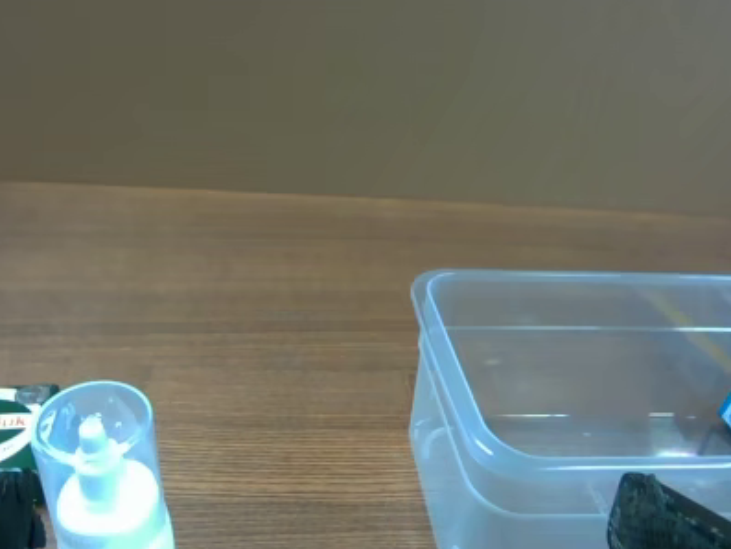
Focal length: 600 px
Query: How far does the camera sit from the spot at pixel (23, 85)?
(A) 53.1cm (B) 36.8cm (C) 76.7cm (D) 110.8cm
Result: A
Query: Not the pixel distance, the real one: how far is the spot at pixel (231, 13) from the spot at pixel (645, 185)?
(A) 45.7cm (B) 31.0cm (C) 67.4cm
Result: A
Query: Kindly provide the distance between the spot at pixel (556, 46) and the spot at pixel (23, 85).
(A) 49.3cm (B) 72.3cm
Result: A
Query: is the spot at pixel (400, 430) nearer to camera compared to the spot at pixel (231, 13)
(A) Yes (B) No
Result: A
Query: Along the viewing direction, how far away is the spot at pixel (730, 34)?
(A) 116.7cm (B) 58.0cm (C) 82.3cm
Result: B
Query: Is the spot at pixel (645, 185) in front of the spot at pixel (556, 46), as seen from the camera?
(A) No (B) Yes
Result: A
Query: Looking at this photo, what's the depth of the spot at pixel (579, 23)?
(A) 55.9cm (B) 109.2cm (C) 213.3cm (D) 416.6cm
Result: A
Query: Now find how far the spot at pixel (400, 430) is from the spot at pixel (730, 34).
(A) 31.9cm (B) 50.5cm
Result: B
